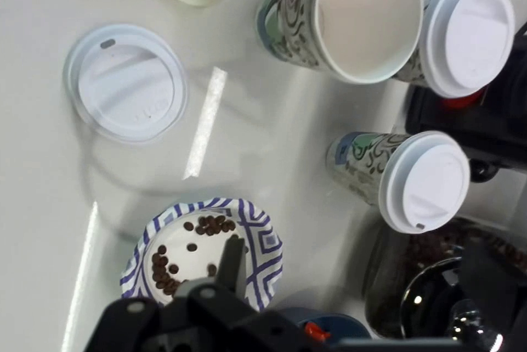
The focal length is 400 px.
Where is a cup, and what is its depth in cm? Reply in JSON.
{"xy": [349, 39], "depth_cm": 29.4}
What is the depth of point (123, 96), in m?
0.31
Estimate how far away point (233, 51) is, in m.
0.36
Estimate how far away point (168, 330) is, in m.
0.11
